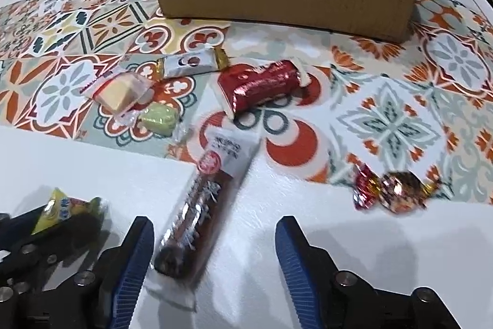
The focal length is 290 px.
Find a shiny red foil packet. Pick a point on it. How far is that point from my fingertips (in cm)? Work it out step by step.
Where the fingertips would meet: at (216, 224), depth: about 12.9 cm
Shiny red foil packet: at (260, 89), depth: about 18.3 cm
Forward = object depth - fingertip depth = 18.3 - 12.9 = 5.4 cm
Right of the fingertips: about 2.8 cm
Down from the fingertips: about -7.2 cm
Total distance = sqrt(forward^2 + right^2 + down^2) = sqrt(5.4^2 + 2.8^2 + (-7.2)^2) = 9.4 cm
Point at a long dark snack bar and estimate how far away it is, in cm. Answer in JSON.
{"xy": [206, 197], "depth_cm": 14.7}
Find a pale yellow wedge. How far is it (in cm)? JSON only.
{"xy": [116, 93], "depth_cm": 21.0}
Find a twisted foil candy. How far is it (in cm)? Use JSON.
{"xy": [394, 190], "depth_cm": 13.1}
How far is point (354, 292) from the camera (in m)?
0.063
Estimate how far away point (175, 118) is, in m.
0.187
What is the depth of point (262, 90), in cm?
18.4
